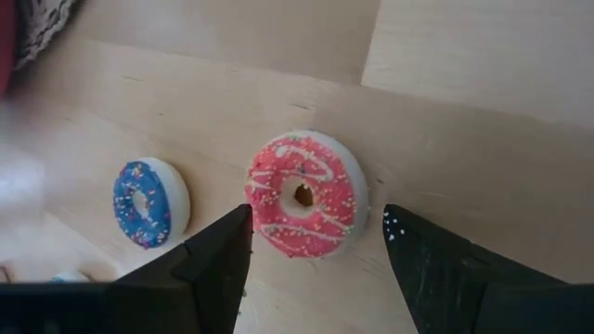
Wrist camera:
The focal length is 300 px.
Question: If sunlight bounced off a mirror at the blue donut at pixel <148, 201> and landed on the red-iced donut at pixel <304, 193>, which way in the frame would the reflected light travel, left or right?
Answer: Right.

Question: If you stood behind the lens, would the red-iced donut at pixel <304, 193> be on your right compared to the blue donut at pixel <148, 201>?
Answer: Yes.

